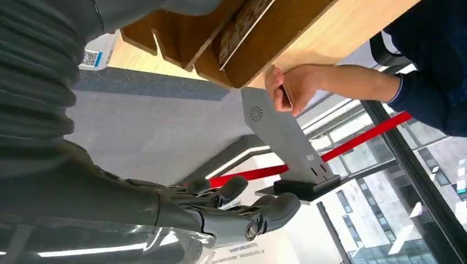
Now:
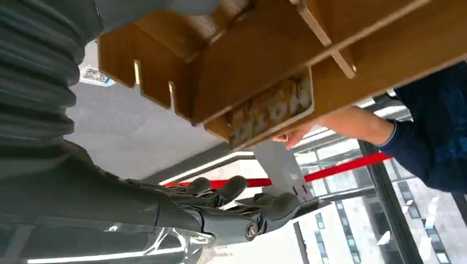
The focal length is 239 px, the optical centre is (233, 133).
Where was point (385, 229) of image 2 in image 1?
[415, 200]
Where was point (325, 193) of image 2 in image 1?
[345, 173]
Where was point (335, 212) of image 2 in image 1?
[360, 192]
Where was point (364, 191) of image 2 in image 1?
[385, 164]
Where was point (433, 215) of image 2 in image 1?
[463, 177]
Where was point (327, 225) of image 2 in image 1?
[355, 209]
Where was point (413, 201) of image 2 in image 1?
[439, 168]
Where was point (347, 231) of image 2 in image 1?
[376, 211]
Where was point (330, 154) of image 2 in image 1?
[343, 135]
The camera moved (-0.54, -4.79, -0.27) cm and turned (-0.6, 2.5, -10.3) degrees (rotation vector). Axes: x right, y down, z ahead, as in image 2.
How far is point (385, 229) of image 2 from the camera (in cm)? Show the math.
In image 1: (415, 200)
Lens distortion: small
Corrected for the turn = (415, 200) rotated by (0.6, -2.5, 10.3) degrees = (385, 225)
Disparity in y = 225 − 229 = -4 px, too small to triangulate
Estimated depth ≈ 308.6 cm
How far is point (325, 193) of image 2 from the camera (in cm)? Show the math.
In image 1: (345, 173)
Lens distortion: small
Corrected for the turn = (345, 173) rotated by (0.6, -2.5, 10.3) degrees = (324, 188)
Disparity in y = 188 − 193 = -5 px, too small to triangulate
Estimated depth ≈ 361.0 cm
